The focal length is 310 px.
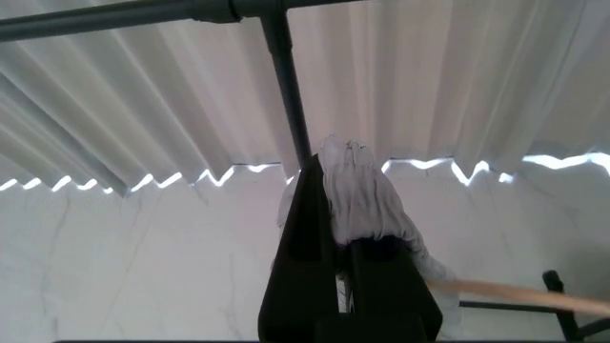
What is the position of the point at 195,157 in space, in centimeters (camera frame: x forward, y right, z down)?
(154.5, -54.8, -7.6)

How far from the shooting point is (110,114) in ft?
4.38

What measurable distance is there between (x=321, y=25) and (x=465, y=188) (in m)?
0.92

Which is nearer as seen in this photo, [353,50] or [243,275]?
[353,50]

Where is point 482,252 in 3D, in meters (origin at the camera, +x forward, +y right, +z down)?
(1.174, 0.679, 0.307)

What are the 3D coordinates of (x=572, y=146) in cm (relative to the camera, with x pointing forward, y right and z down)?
(125.0, 108.8, -10.9)

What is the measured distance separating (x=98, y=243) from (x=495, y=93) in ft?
6.03

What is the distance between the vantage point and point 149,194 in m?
1.63

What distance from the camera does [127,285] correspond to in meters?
1.34

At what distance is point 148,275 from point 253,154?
0.72 meters

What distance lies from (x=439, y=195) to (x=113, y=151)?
5.127 ft

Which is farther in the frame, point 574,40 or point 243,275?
point 243,275

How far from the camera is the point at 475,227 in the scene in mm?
1240

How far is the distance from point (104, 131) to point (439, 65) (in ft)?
4.78

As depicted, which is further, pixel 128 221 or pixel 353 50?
pixel 128 221

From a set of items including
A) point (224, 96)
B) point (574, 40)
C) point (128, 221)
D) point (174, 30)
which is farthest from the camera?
point (128, 221)

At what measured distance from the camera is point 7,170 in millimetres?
1709

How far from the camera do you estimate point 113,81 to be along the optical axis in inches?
46.32

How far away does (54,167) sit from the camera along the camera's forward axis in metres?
1.64

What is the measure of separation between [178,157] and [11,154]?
3.022ft

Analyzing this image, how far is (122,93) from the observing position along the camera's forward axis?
3.985 feet

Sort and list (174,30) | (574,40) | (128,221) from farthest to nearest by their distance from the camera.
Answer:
(128,221), (174,30), (574,40)

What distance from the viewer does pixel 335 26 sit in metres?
0.98
